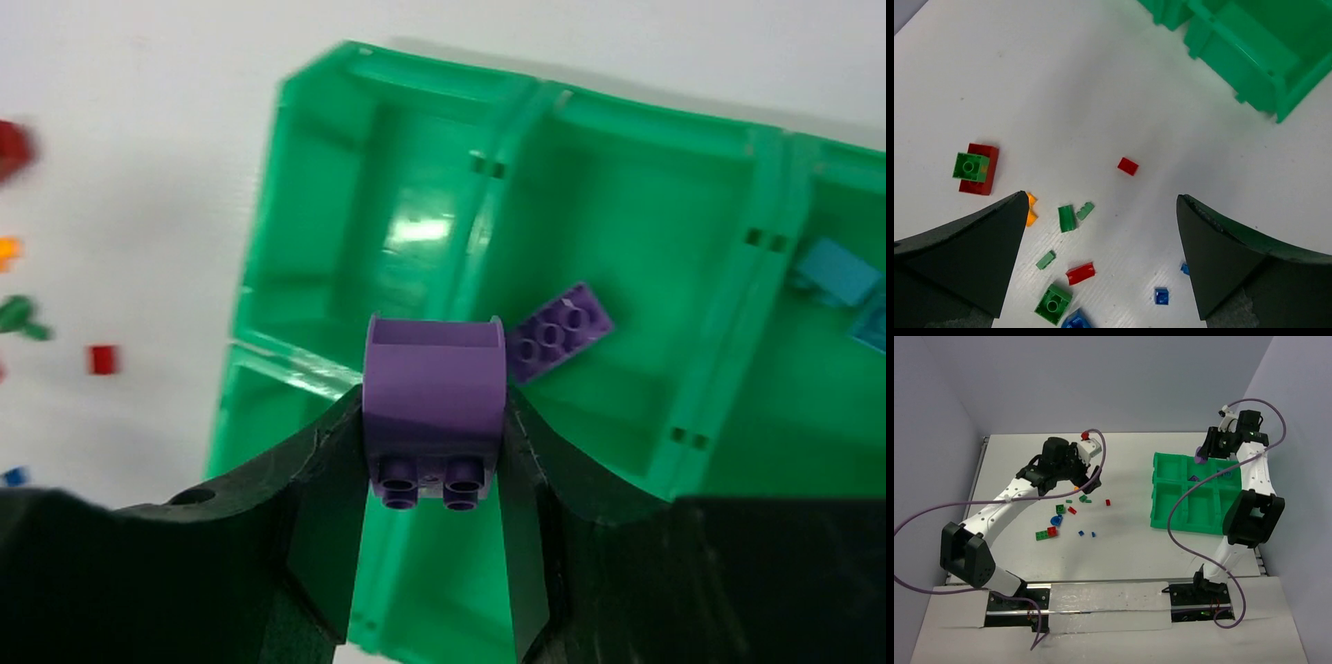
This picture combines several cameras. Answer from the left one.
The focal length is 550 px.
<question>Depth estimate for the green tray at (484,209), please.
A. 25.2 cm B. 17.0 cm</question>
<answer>A</answer>
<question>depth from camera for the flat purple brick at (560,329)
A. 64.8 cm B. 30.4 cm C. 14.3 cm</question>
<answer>B</answer>
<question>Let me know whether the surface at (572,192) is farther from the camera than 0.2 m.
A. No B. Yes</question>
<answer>B</answer>
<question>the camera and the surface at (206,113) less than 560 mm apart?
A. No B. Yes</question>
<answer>B</answer>
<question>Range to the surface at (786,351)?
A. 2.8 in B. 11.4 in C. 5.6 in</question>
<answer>B</answer>
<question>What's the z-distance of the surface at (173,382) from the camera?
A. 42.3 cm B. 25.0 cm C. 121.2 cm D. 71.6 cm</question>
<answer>A</answer>
